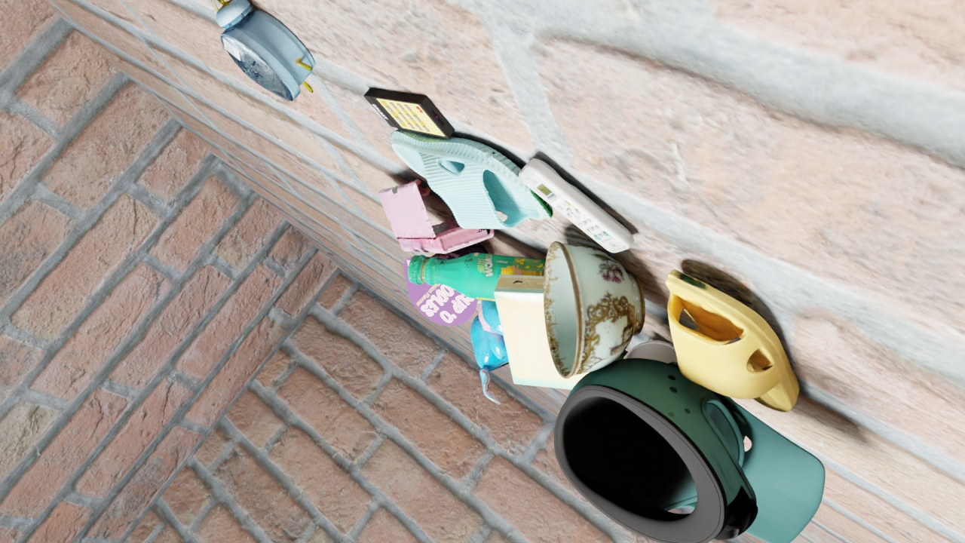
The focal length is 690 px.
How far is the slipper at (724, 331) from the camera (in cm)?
73.1
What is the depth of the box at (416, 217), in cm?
107.4
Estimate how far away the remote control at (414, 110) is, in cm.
81.6
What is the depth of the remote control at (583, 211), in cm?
70.7
